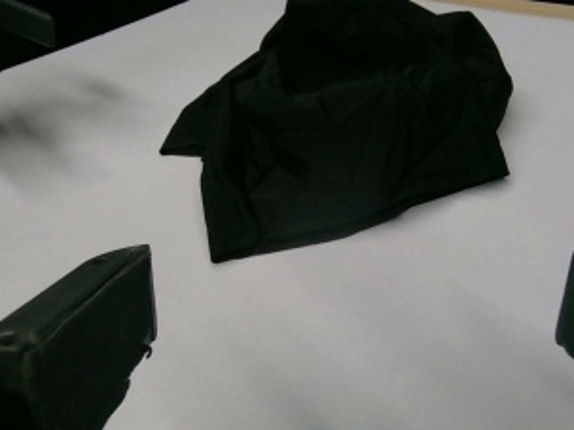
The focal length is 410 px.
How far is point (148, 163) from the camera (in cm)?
29.1
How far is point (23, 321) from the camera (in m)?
0.059
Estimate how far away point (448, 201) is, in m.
0.218
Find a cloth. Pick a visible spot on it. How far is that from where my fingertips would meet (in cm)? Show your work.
Where the fingertips would meet: pixel (346, 258), depth ≈ 11.2 cm
Cloth: pixel (349, 122), depth ≈ 22.1 cm
Ahead = object depth - fingertip depth = 22.1 - 11.2 = 10.9 cm
Right of the fingertips ≈ 1.1 cm
Down from the fingertips ≈ -6.5 cm
Total distance = √(ahead² + right² + down²) = √(10.9² + 1.1² + (-6.5)²) = 12.7 cm
